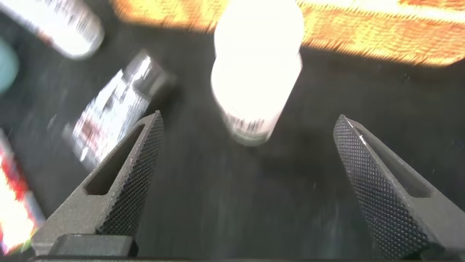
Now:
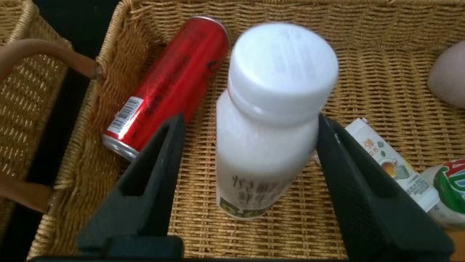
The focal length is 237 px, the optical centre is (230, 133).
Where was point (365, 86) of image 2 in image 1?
out of view
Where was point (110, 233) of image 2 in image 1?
on the gripper
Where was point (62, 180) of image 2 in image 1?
out of view
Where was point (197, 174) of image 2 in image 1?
out of view
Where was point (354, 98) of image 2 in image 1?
out of view
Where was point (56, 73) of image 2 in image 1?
out of view
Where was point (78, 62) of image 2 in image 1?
out of view
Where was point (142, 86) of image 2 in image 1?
out of view
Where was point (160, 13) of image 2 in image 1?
out of view
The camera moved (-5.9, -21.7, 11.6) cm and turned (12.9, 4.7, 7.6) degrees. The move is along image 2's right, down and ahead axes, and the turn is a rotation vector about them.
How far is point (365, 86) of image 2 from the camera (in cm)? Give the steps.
Same point in image 1: out of view, so can't triangulate
Estimated depth ≈ 25.8 cm
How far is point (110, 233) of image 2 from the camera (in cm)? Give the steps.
Same point in image 1: it moves with the camera, so can't triangulate
Estimated depth ≈ 6.7 cm
